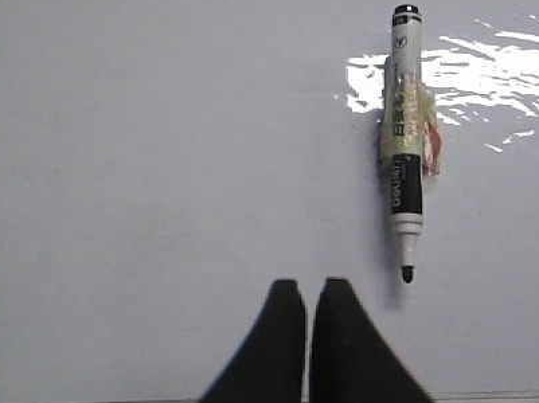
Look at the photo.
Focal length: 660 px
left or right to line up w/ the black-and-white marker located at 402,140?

right

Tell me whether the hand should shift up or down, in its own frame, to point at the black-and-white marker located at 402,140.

down

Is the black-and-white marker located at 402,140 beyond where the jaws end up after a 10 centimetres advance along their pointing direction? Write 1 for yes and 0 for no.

1

